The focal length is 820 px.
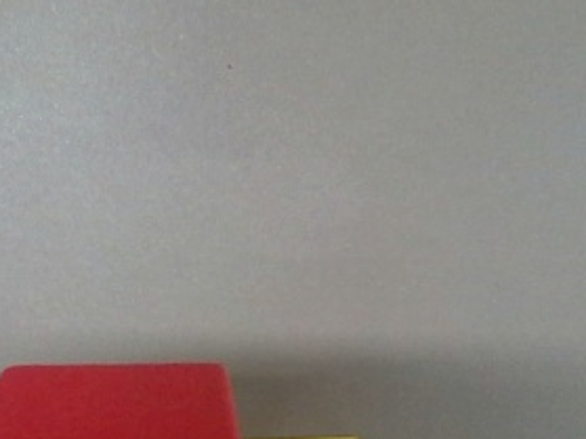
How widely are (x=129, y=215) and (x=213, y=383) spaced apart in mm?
106

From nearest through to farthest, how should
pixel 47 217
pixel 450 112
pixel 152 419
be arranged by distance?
1. pixel 152 419
2. pixel 47 217
3. pixel 450 112

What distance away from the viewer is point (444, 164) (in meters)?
0.278

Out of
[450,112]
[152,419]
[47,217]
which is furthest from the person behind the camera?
[450,112]

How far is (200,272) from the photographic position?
0.865ft

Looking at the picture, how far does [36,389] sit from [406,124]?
0.160m

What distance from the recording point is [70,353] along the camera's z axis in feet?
0.838

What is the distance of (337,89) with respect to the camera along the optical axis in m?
0.273

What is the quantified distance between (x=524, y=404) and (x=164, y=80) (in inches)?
6.25

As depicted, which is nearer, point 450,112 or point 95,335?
point 95,335

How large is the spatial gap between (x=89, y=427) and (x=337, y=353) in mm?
139

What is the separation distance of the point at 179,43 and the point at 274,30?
0.100 feet

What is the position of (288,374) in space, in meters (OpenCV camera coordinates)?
(-0.002, 0.051, 0.267)

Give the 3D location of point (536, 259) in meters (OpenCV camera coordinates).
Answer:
(0.078, 0.014, 0.283)

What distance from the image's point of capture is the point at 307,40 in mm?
272

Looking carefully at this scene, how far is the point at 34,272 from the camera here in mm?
254

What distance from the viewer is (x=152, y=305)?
0.260 metres

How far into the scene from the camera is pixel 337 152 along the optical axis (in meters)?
0.272

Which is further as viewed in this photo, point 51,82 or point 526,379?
point 526,379

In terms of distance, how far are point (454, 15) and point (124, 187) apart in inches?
4.72

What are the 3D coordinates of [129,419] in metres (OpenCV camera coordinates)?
(-0.030, 0.037, 0.146)

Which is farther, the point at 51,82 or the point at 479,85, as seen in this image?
the point at 479,85

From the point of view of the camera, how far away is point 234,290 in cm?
26.5
